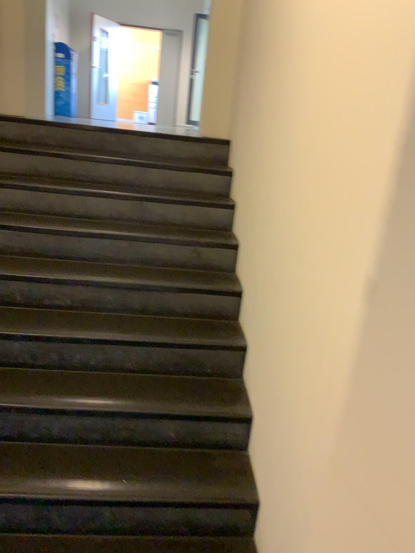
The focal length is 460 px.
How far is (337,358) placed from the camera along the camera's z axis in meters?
1.01

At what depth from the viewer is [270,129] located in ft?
6.08

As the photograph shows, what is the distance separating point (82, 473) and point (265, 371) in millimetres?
754

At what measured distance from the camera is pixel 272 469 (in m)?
1.44

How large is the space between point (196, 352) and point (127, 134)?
1.72 m

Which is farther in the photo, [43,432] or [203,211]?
[203,211]

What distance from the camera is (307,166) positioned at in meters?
1.34

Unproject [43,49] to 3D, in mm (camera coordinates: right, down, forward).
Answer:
(-1227, -1658, 3438)

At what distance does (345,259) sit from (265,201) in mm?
842

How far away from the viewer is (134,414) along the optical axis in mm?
1804

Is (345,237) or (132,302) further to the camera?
(132,302)

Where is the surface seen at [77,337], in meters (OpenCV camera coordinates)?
(-0.56, 0.29, 1.99)

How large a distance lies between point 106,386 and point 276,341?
2.61ft

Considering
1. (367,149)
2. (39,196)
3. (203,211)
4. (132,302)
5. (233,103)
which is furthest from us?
(233,103)

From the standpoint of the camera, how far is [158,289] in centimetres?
224

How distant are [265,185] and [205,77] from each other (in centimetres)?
176

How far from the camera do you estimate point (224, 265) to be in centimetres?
246

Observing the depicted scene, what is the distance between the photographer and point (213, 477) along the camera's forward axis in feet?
5.57

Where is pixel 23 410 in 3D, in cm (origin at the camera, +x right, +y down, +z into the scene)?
(-71, 54, 177)

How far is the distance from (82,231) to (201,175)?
89 centimetres

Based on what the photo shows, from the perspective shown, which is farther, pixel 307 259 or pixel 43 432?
pixel 43 432

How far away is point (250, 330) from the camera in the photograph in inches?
76.0

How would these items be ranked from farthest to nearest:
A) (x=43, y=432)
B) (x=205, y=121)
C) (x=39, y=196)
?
(x=205, y=121) > (x=39, y=196) > (x=43, y=432)
